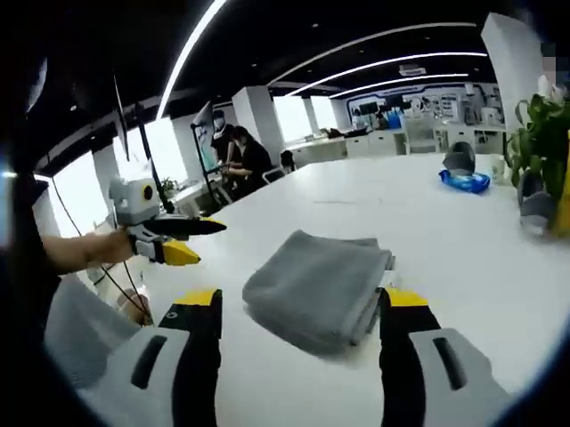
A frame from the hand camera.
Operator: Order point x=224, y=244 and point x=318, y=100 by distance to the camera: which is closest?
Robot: point x=224, y=244
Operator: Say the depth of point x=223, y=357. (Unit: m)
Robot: Approximately 0.180m.
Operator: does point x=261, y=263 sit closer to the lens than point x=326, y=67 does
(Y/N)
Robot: Y
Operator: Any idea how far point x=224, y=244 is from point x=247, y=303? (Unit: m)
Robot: roughly 0.271m
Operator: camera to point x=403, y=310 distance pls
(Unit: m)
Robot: 0.069m, roughly.
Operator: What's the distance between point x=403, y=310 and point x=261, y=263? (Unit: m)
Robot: They're about 0.335m apart.
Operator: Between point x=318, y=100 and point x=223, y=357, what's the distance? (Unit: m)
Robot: 6.752m or so.
